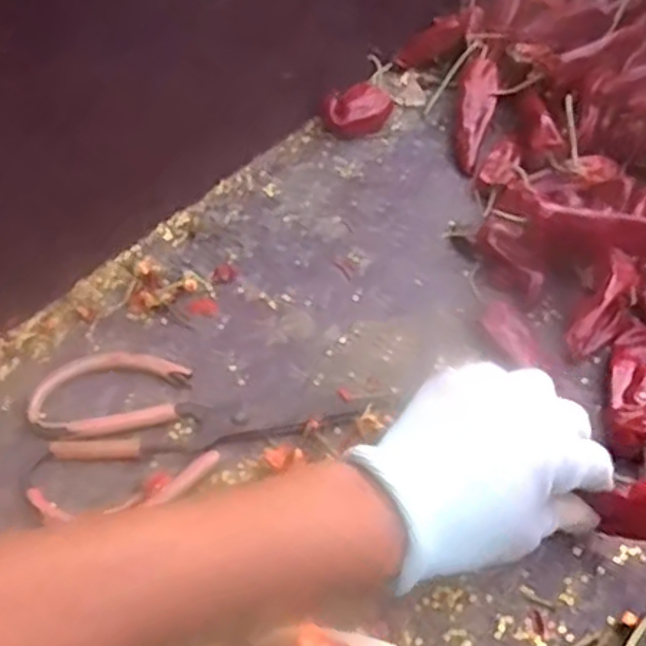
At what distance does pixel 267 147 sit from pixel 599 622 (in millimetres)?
387

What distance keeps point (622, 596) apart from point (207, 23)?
392mm

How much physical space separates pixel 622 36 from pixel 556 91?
61 millimetres

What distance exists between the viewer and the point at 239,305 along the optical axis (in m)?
0.526

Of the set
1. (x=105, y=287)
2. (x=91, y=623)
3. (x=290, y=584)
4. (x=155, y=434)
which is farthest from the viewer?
(x=105, y=287)

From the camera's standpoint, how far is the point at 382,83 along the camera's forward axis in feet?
2.185

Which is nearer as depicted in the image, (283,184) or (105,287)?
(105,287)

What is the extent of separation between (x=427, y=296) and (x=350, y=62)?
0.681 feet

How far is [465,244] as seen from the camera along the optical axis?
1.831ft

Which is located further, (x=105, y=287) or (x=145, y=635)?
(x=105, y=287)

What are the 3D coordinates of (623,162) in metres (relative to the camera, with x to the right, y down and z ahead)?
(0.213, -0.113, 0.590)

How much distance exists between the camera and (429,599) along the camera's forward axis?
1.323ft

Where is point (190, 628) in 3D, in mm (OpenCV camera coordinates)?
(-51, 116, 318)

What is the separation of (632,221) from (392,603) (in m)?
0.260

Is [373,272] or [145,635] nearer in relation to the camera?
[145,635]

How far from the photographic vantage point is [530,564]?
1.365 feet

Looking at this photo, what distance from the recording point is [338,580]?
0.341 meters

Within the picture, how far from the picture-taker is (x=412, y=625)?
39.3 cm

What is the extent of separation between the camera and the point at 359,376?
19.38 inches

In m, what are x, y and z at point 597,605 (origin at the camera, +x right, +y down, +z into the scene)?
(0.134, 0.138, 0.402)

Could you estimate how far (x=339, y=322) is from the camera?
515 mm

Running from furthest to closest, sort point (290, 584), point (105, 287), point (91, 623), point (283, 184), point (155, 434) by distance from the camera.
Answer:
1. point (283, 184)
2. point (105, 287)
3. point (155, 434)
4. point (290, 584)
5. point (91, 623)

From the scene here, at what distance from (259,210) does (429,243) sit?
11.9cm
